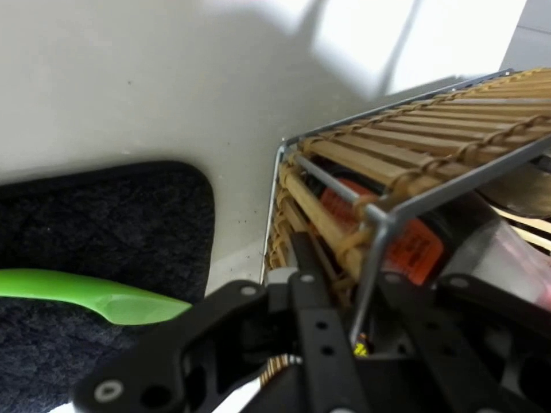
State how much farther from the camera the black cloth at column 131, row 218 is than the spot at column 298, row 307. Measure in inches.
4.3
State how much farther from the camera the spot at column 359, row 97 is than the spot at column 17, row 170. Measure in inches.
5.6
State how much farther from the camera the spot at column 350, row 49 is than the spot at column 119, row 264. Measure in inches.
2.3
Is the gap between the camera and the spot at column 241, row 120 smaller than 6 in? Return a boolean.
false
